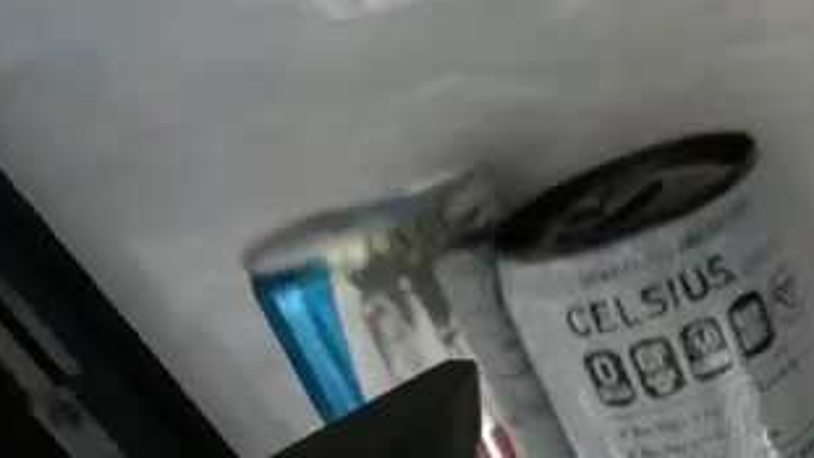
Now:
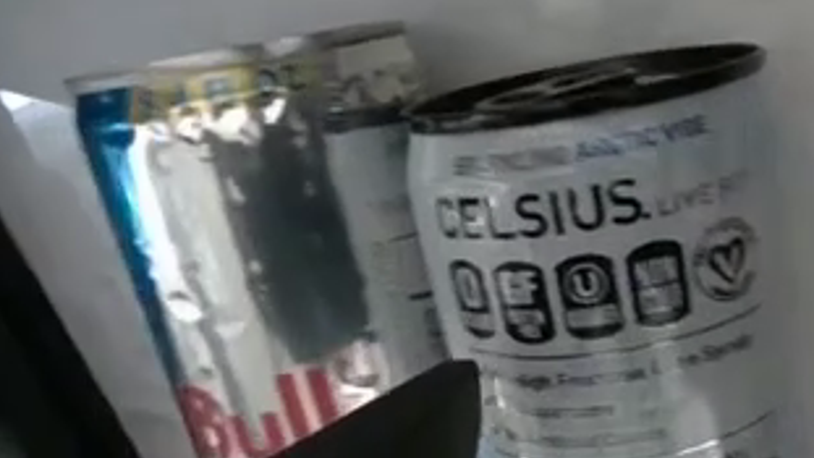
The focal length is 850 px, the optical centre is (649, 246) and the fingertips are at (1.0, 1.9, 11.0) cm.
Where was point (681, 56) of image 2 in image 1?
[689, 150]
